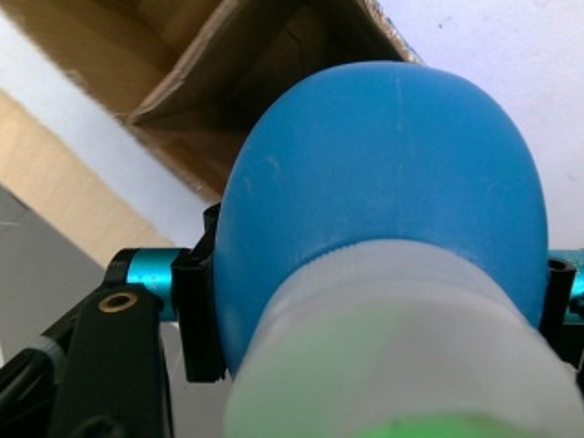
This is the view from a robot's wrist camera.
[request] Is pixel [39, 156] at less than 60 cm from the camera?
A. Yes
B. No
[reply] A
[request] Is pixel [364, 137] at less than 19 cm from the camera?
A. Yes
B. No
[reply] A
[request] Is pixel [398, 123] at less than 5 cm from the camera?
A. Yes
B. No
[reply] B
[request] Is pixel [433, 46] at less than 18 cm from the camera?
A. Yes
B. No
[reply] B
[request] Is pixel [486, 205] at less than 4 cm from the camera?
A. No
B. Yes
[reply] A
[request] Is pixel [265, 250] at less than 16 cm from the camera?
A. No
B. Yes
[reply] B
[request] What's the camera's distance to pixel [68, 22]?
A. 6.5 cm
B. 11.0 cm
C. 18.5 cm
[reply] C
